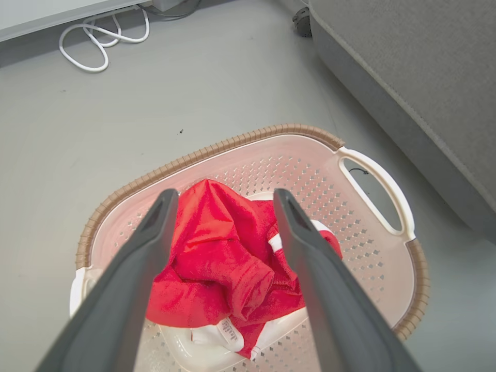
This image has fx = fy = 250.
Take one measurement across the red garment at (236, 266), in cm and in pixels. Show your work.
Real size ≈ 13.7 cm
Endpoints: (217, 322), (259, 201)
Size in pixels = √((259 − 217)² + (322 − 201)²) = 128 px
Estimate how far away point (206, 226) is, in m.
0.287
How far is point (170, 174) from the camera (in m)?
0.257
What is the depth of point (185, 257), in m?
0.264
